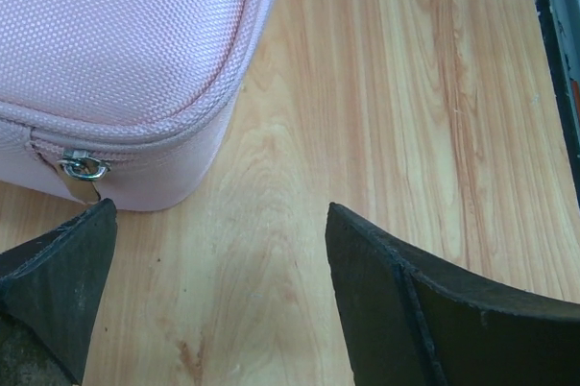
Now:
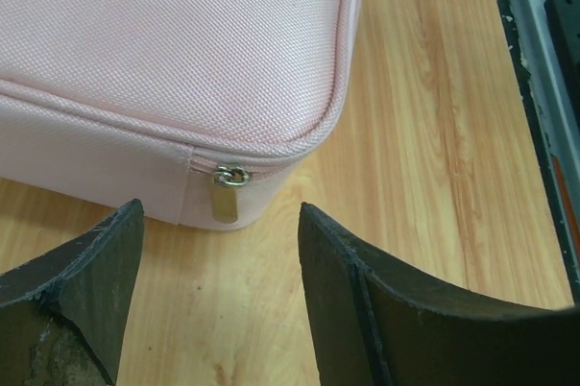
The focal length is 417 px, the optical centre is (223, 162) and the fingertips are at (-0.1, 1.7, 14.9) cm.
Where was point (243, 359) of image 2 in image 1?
[210, 334]
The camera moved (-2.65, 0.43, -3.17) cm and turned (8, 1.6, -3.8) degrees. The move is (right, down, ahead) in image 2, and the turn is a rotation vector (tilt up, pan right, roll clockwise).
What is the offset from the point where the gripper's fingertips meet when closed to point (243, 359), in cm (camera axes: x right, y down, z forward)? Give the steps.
Same point in image 1: (210, 334)
Lens distortion: small
Without the rotation = (210, 334) rotated by (-8, -1.6, 3.8) degrees = (183, 405)
Shift in x = 183 - 243 = -60 px
Pixels from centre = 183 - 223 = -40 px
Depth = (focal length * move right - pixels from centre * move ahead) / shift = (417 * (-2.65) - (-40) * (-3.17)) / (-60) = (-1105.05 - 126.8) / (-60) = -1231.85 / (-60) = 20.5 cm
Right of the camera = (x - centre x) * depth / focal length = (243 - 223) * 20.5 / 417 = 1.0 cm
Down from the camera = (y - centre y) * depth / focal length = (359 - 162) * 20.5 / 417 = 9.7 cm
Offset = (right, down, depth) - fingertips = (1.0, 9.7, 20.5) - (-0.1, 1.7, 14.9) = (1.1, 8.0, 5.6) cm
If I closed now, would that point be between the fingertips? no
